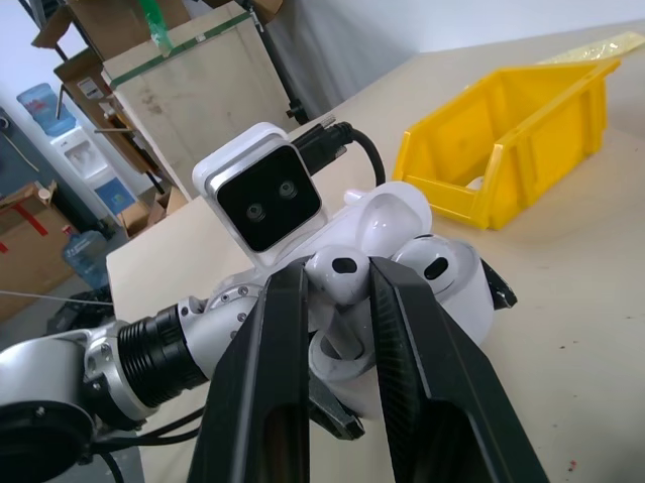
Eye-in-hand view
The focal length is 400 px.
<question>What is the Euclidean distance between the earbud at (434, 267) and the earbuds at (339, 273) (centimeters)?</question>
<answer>I get 3.0 centimeters.</answer>
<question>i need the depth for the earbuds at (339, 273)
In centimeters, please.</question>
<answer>9.7 centimeters from the camera.</answer>
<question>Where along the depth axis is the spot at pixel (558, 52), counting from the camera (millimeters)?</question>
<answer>Depth: 566 millimeters.</answer>
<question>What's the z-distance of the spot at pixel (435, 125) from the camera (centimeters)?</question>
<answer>About 38.7 centimeters from the camera.</answer>
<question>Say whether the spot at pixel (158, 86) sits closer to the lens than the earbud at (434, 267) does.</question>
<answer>No</answer>
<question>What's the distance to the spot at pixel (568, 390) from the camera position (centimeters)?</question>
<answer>The depth is 21.0 centimeters.</answer>
